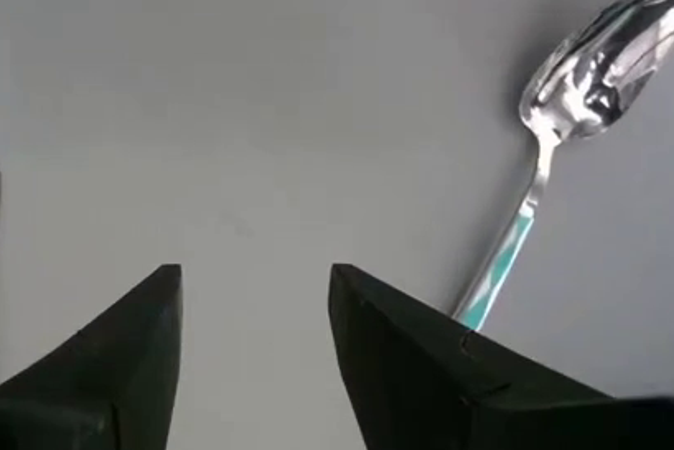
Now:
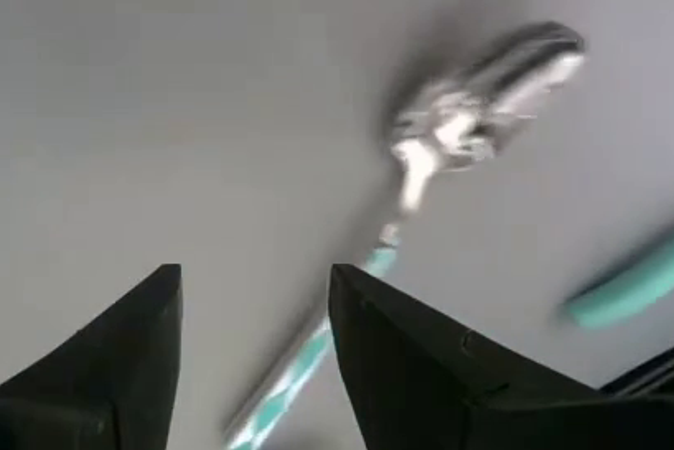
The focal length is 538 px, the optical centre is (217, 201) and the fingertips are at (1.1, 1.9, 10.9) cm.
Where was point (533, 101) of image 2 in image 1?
[648, 61]
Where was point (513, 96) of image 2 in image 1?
[628, 58]
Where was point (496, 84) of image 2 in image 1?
[608, 46]
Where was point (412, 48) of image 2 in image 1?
[527, 31]
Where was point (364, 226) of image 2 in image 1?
[507, 195]
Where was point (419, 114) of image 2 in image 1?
[539, 85]
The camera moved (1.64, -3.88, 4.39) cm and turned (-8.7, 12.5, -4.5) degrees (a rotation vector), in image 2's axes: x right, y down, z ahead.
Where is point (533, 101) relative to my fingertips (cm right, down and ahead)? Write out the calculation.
Same point in image 1: (648, 61)
Lens distortion: small
Without the rotation = (648, 61) rotated by (8.7, -12.5, 4.5) degrees = (506, 23)
Shift in y = 23 − 101 = -78 px
Pixels from centre = 23 − 201 = -178 px
Depth = (focal length × move down − pixels from centre × move ahead) ÷ shift = (538 × (-3.88) − (-178) × 4.39) ÷ (-78) = (-2087.44 − (-781.42)) ÷ (-78) = -1306.02 ÷ (-78) = 16.7 cm
Right of the camera ≈ 9.9 cm
Down from the camera ≈ -3.2 cm
Offset = (right, down, depth) − fingertips = (9.9, -3.2, 16.7) − (1.1, 1.9, 10.9) = (8.8, -5.1, 5.8) cm
Between the fingers? no
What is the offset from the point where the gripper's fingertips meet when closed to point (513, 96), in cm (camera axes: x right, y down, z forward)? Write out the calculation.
Same point in image 1: (628, 58)
Lens distortion: small
Without the rotation = (628, 58) rotated by (8.7, -12.5, 4.5) degrees = (491, 18)
Shift in y = 18 − 96 = -78 px
Pixels from centre = 18 − 201 = -183 px
Depth = (focal length × move down − pixels from centre × move ahead) ÷ shift = (538 × (-3.88) − (-183) × 4.39) ÷ (-78) = (-2087.44 − (-803.37)) ÷ (-78) = -1284.07 ÷ (-78) = 16.5 cm
Right of the camera = (x − centre x) × depth ÷ focal length = (513 − 217) × 16.5 ÷ 538 = 9.1 cm
Down from the camera = (y − centre y) × depth ÷ focal length = (96 − 201) × 16.5 ÷ 538 = -3.2 cm
Offset = (right, down, depth) − fingertips = (9.1, -3.2, 16.5) − (1.1, 1.9, 10.9) = (8.0, -5.1, 5.6) cm
Between the fingers? no
